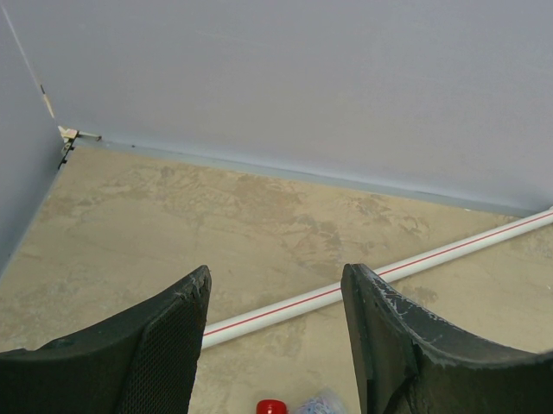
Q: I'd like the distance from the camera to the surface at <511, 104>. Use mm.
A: 503 millimeters
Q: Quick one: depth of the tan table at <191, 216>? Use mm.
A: 578 millimeters
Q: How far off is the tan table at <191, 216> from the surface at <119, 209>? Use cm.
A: 10.4 centimeters
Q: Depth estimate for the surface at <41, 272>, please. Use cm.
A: 49.9 centimeters
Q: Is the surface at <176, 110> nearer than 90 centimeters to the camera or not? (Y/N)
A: Y
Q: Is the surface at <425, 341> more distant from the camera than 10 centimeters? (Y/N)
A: N
